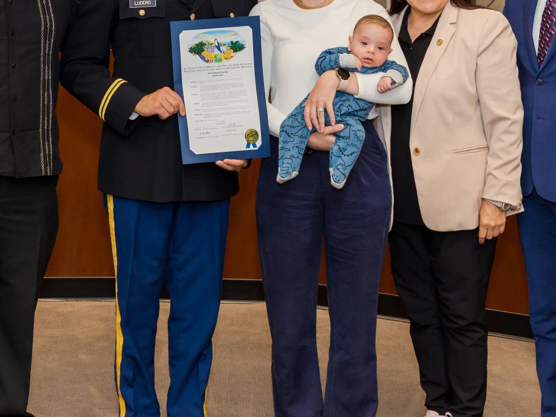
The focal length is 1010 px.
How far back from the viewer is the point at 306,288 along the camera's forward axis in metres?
3.03

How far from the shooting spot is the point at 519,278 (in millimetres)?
4779

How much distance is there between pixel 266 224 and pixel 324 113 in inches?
16.3

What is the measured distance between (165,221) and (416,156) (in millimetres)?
800

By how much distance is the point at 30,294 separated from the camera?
301cm

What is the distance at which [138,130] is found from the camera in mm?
2917

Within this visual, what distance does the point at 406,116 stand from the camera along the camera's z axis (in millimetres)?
3174

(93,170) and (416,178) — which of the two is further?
(93,170)

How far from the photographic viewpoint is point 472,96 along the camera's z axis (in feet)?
10.2

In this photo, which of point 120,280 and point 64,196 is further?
point 64,196

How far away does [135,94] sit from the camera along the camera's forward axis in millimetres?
2849

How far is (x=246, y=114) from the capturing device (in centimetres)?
286

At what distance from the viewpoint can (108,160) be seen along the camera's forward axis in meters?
2.97

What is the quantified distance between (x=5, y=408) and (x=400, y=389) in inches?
62.8

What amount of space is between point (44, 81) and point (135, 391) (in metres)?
0.98

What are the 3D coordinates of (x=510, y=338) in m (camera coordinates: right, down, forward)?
(1.05, 0.59, 4.78)

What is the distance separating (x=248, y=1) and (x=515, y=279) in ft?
7.60

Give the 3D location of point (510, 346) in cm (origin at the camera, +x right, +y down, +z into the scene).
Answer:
(102, 61, 464)

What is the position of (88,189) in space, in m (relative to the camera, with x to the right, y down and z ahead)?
(-0.91, -0.09, 4.80)

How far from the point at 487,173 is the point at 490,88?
0.26 metres

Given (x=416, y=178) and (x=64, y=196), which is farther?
(x=64, y=196)
